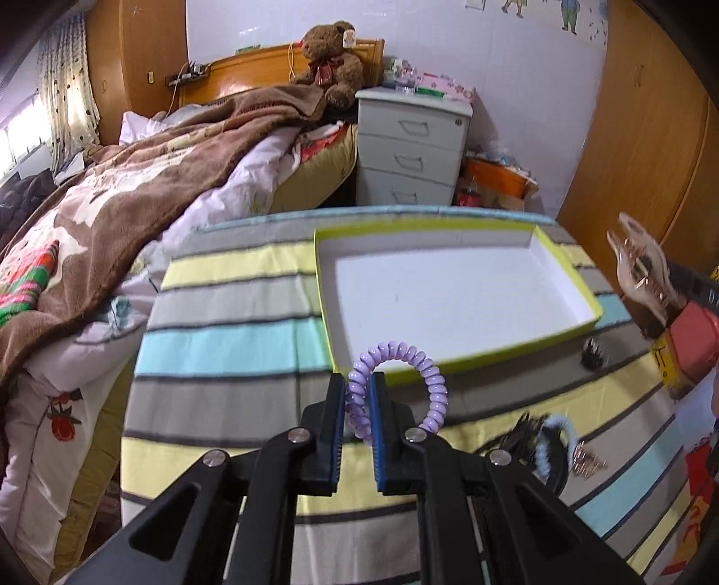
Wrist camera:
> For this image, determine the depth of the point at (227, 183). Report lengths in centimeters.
48.7
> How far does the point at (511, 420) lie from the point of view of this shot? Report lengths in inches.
6.8
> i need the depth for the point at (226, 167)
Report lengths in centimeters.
54.7
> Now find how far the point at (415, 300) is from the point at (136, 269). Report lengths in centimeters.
42.1
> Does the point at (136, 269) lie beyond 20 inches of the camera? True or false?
false
